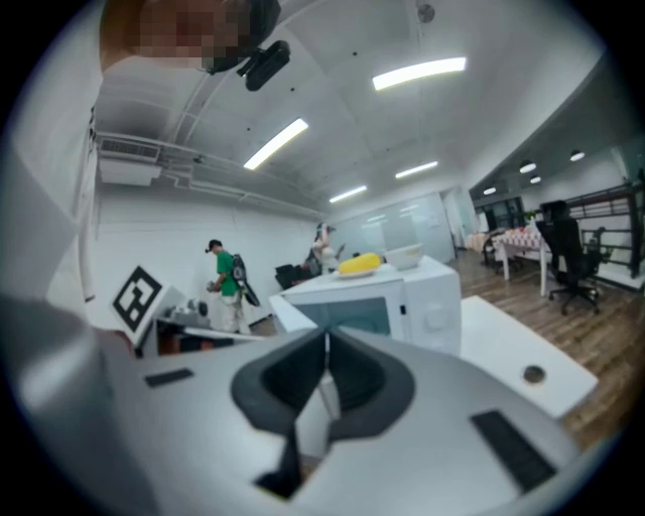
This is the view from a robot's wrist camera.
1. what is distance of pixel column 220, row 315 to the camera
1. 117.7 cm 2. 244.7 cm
2.
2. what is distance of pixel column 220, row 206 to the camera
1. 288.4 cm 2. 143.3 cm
1.
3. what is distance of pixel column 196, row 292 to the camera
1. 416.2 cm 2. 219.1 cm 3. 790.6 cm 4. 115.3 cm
2.
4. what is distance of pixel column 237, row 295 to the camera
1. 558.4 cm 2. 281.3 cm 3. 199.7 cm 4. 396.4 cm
3.
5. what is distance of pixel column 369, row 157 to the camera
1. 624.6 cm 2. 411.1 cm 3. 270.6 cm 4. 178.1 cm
2.
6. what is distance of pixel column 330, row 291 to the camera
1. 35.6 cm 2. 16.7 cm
1.
